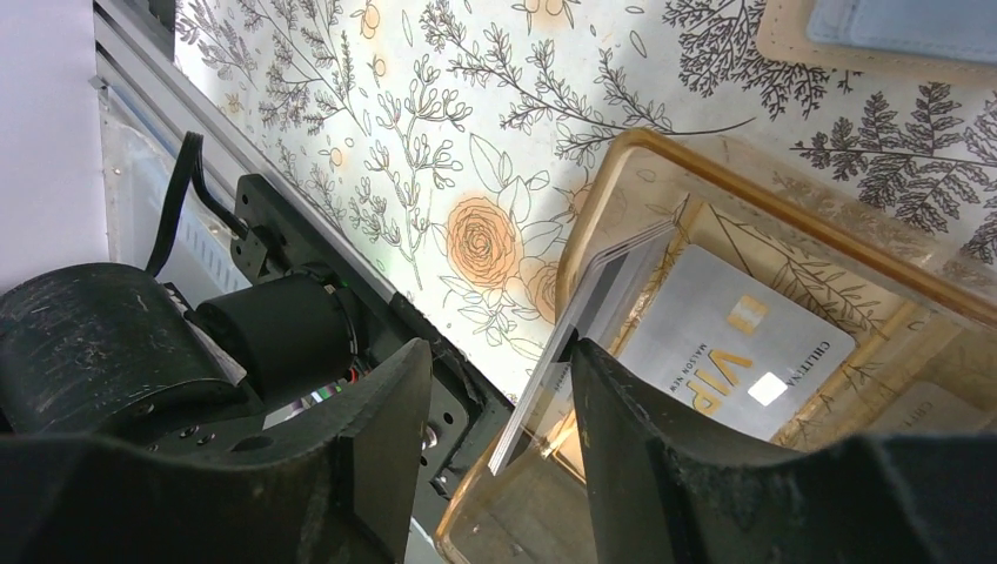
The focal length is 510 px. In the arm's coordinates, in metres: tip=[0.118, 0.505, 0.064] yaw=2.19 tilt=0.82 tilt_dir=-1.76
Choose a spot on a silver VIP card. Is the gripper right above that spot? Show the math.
Silver VIP card: at (731, 349)
Where the gripper would land: (587, 300)
Gap right in the picture ≈ 0.052 m
Gap up in the picture ≈ -0.006 m
Picture right, in the arm's axes = (cos(yaw), sin(yaw)) = (cos(2.19), sin(2.19)) = (-0.580, 0.814)
Picture up, in the arm's axes = (-sin(yaw), cos(yaw)) = (-0.814, -0.580)
Move = gap right × picture right + gap up × picture up = 0.052 × (-0.580, 0.814) + (-0.006) × (-0.814, -0.580) = (-0.025, 0.046) m
Goal = tip + move = (0.118, 0.505) + (-0.025, 0.046) = (0.093, 0.551) m
Length of the move = √((-0.025)² + 0.046²) = 0.052 m
Lined up (within 0.02 m)? 0.052 ≥ 0.02, so no
